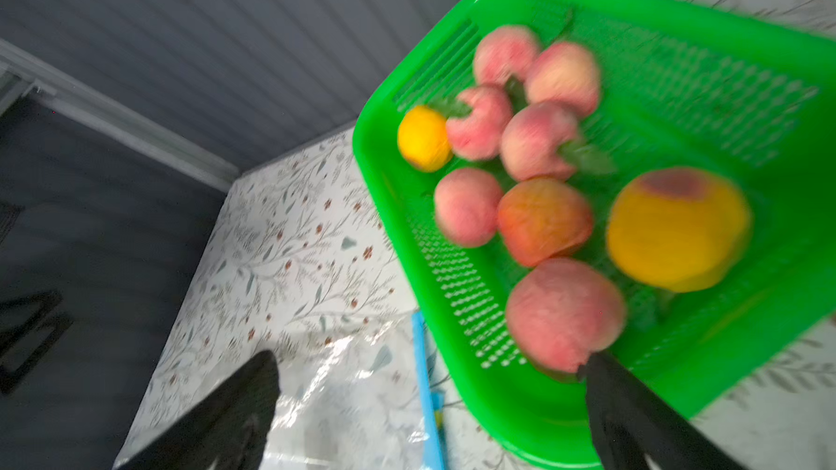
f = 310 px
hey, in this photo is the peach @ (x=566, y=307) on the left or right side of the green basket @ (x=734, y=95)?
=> left
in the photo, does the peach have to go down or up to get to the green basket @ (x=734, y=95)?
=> up
